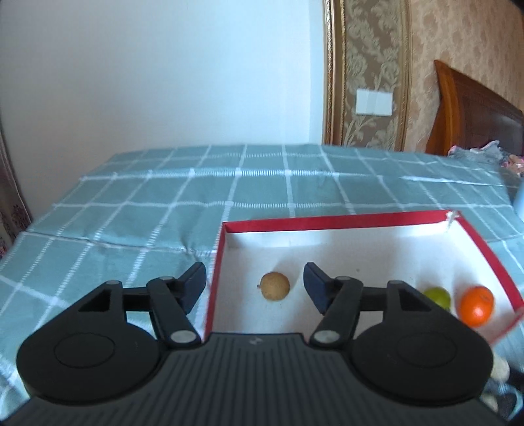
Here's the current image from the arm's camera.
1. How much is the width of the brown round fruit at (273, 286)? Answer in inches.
1.0 inches
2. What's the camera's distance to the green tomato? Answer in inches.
6.3 inches
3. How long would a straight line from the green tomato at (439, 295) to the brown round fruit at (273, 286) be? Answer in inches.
6.1 inches
